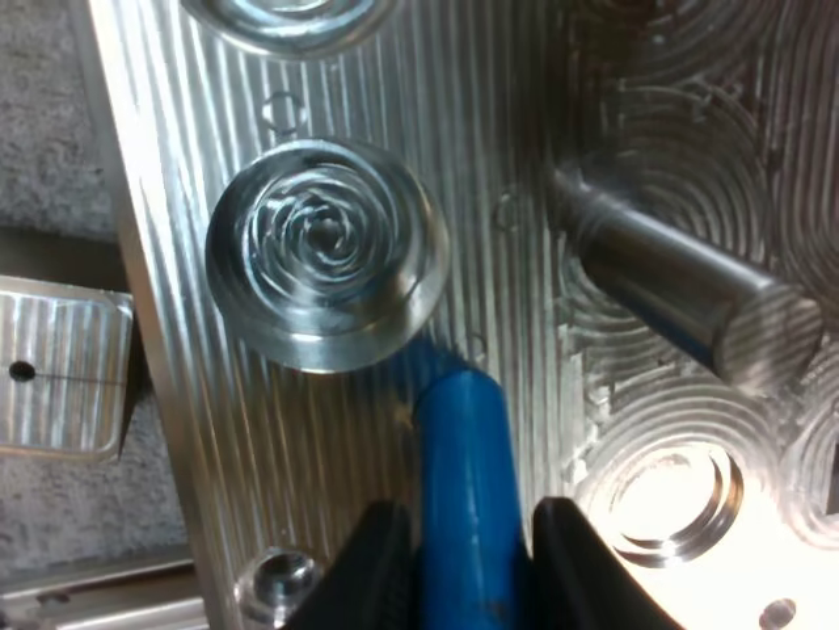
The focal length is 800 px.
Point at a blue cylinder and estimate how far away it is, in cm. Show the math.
Location: (464, 487)
Opposite edges: (423, 499), (518, 498)
Apparent size = √((518 - 423)² + (499 - 498)²) = 95 px
Physical size ≈ 1.4 cm
Depth = focal length · physical size / apparent size = 800 · 1.4 / 95 = 11.8 cm
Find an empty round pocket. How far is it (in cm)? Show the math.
Location: (325, 257)
Opposite edges: (208, 236), (445, 277)
Apparent size = √((445 - 208)² + (277 - 236)²) = 241 px
Physical size ≈ 4.1 cm
Depth = focal length · physical size / apparent size = 800 · 4.1 / 241 = 13.6 cm
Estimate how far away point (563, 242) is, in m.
0.14
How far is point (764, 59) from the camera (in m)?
0.14
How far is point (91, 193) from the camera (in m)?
0.18
